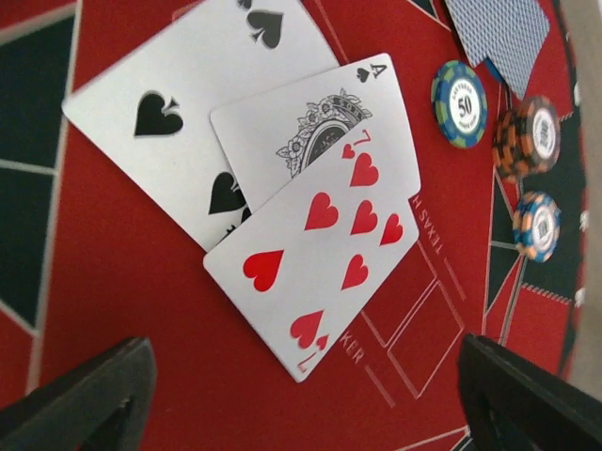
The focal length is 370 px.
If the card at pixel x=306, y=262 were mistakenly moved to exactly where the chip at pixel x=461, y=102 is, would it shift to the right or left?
Right.
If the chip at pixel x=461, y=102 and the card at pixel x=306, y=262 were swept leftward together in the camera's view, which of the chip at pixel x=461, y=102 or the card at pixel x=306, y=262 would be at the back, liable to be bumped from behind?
The chip.
